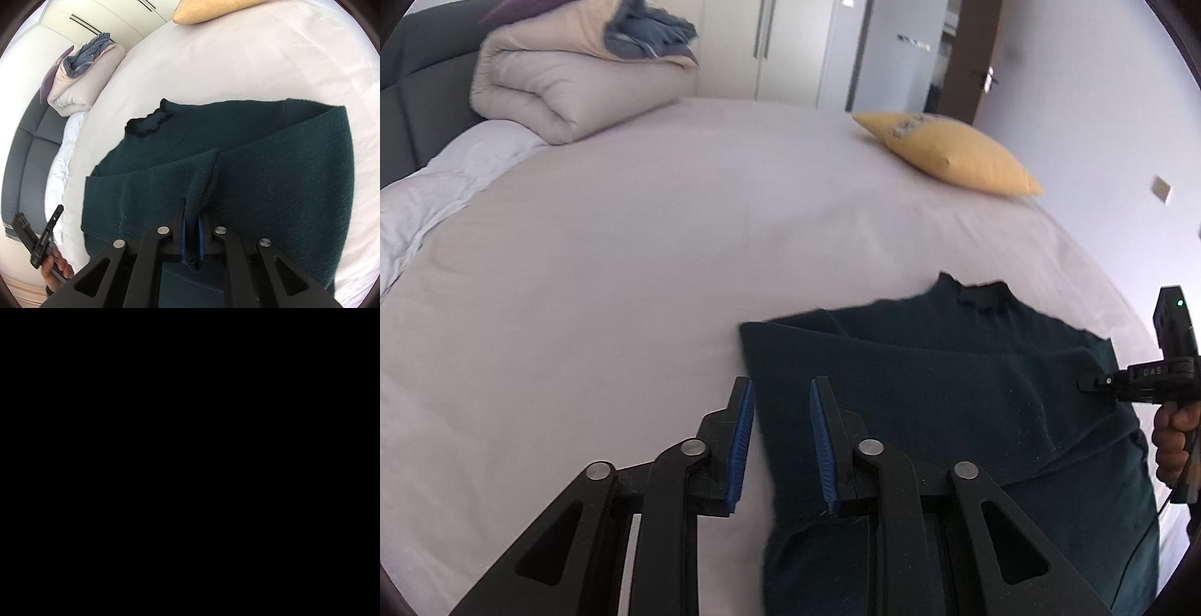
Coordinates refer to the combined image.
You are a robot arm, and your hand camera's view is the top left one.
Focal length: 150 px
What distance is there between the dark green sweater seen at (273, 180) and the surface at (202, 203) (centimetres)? 6.1 cm.
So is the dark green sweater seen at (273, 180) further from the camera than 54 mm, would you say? Yep.
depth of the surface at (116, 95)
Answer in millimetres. 461 mm.
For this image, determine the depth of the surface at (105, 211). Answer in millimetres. 212 mm.
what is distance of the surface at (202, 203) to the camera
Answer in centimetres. 11.4 cm.
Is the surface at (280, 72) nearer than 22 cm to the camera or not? Yep.
